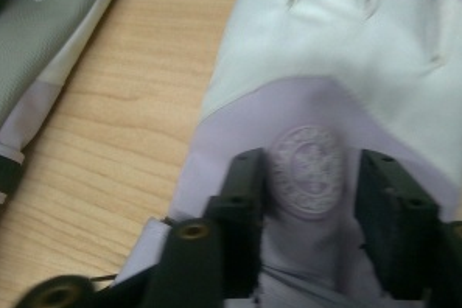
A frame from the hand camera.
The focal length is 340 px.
nearest pick (the grey palm cloth at column 17, row 44, the round emblem at column 307, row 151) = round emblem
d(the round emblem at column 307, row 151, the grey palm cloth at column 17, row 44) (mm) = 170
